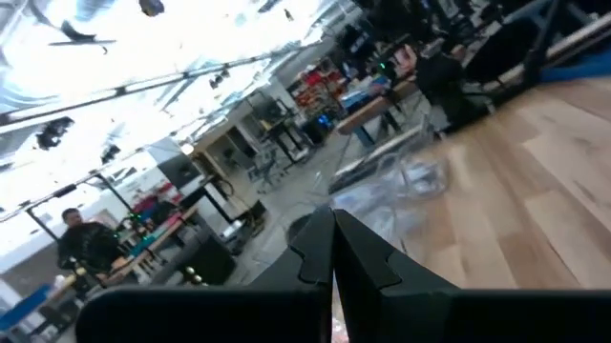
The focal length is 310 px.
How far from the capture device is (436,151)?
0.645 meters

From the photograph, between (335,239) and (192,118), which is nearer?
(335,239)

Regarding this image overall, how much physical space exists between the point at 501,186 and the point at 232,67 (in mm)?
5337

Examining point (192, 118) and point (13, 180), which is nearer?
point (13, 180)

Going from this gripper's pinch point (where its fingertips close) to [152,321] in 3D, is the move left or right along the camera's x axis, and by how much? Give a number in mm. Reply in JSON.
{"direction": "left", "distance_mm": 28}

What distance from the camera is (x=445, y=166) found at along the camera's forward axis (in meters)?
0.566

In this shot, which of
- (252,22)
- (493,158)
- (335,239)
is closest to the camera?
(335,239)

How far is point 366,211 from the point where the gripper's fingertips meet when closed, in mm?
488

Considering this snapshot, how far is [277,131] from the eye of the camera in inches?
213.44

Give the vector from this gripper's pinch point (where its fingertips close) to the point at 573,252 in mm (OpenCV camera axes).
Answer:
(225, 51, 162)

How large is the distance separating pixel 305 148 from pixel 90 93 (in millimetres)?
3206

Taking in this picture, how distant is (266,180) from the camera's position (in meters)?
5.437

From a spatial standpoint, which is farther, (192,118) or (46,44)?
(192,118)

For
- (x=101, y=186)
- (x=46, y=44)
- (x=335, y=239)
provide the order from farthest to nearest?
(x=101, y=186) > (x=46, y=44) > (x=335, y=239)

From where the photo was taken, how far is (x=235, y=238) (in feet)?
14.635

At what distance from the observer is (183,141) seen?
503.6cm

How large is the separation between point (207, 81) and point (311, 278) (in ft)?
18.343

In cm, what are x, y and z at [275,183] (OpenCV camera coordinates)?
(-57.8, 15.7, 549.4)

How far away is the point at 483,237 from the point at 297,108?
16.992 feet

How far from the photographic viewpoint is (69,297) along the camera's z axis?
3.605 meters

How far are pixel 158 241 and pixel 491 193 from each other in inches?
145.95

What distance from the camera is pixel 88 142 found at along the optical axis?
4.279 metres

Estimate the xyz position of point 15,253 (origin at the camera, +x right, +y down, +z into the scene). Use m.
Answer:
(-3.331, 0.906, 3.491)

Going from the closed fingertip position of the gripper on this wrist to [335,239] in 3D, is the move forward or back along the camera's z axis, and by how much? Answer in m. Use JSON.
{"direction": "back", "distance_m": 0.025}

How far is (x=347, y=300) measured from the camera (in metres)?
0.086

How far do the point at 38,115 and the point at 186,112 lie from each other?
6.587 feet

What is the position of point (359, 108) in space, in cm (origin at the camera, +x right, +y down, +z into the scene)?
(32.6, -42.3, 196.7)
